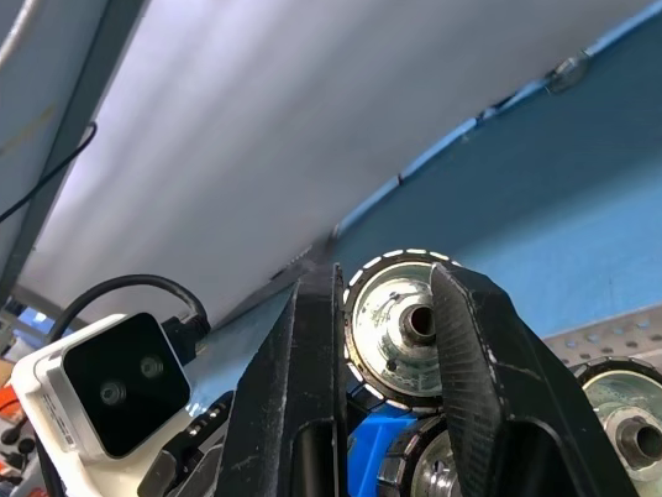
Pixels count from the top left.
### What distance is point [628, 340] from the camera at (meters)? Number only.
0.292

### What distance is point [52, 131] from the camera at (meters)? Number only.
0.468

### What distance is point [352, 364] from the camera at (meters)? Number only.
0.098

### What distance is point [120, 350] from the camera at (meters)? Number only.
0.163

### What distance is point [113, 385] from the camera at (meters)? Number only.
0.158

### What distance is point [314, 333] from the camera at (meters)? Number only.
0.073

